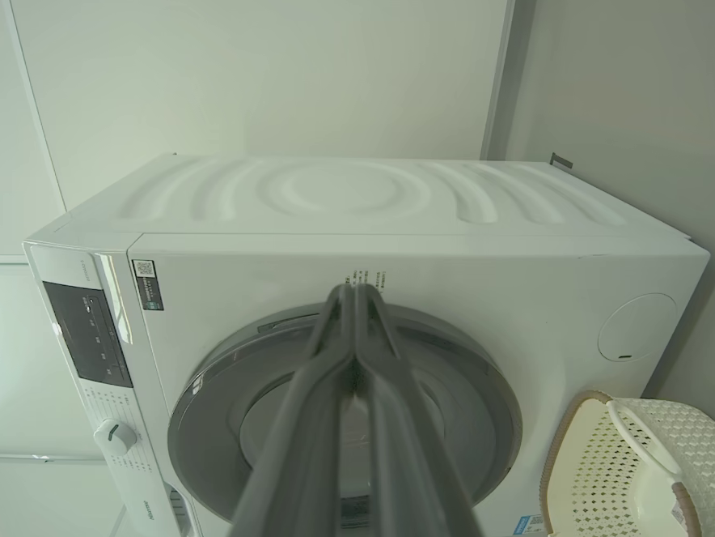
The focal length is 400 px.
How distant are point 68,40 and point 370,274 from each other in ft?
3.252

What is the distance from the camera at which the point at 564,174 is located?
696mm

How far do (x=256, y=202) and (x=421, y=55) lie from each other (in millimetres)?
623

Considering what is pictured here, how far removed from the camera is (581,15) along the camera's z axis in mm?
723

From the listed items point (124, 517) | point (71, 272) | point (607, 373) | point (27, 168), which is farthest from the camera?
point (124, 517)

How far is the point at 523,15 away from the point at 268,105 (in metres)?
0.617

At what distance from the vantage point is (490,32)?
0.882 m

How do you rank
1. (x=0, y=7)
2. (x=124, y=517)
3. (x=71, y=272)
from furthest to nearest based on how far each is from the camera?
(x=124, y=517), (x=0, y=7), (x=71, y=272)

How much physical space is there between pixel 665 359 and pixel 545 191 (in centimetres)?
27.4

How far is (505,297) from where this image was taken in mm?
447

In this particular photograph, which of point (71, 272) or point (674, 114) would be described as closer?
point (71, 272)

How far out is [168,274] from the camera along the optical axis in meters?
0.397

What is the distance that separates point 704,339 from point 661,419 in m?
0.127

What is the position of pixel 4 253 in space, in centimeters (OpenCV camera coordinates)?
(-105.5, -4.3, 113.3)

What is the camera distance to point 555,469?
23.27 inches

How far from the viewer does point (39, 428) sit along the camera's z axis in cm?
148.7

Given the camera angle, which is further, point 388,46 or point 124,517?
point 124,517

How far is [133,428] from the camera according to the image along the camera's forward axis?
54.6 centimetres

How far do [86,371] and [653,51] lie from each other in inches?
34.40

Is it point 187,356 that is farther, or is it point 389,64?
point 389,64

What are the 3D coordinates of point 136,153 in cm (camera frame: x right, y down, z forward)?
(-57.3, -29.8, 100.7)

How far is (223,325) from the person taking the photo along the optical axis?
1.429ft

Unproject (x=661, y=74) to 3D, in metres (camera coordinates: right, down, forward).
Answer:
(0.421, -0.269, 0.557)
